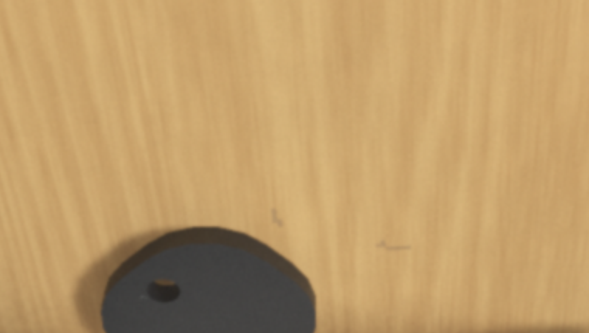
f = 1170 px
the key at pixel (x=245, y=332) distance to camera = 14 cm
depth reading for pixel (x=104, y=265) = 14 cm
pixel (x=453, y=59) observed depth = 12 cm
pixel (x=315, y=247)–pixel (x=453, y=59) distance = 3 cm
pixel (x=177, y=217) observed depth = 14 cm
